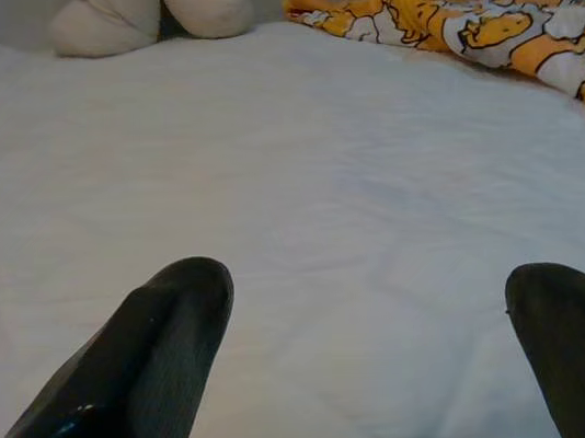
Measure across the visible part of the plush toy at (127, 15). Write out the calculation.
True span ≈ 42.9 cm
Edge pixels: (57, 15), (252, 15)
Apparent span = 252 − 57 = 195 px
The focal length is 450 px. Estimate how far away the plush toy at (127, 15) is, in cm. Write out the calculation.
Distance = focal length × true span ÷ apparent span = 450 × 42.9 ÷ 195 = 99.0 cm
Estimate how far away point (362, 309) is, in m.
0.342
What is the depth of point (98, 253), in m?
0.412
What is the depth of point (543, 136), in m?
0.570
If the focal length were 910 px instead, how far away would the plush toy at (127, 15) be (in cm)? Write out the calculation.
Distance = focal length × true span ÷ apparent span = 910 × 42.9 ÷ 195 = 200.2 cm
